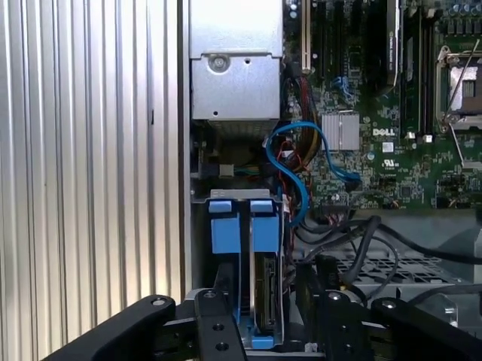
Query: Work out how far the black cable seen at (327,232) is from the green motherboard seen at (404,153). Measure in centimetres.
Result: 13 centimetres
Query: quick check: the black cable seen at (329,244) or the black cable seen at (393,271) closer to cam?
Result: the black cable seen at (393,271)
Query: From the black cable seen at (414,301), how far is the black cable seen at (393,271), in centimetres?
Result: 3 centimetres
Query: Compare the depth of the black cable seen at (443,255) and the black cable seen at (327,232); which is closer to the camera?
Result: the black cable seen at (443,255)
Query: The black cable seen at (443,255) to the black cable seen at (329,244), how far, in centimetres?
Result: 12 centimetres
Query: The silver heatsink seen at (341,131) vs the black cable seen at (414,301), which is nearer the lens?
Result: the black cable
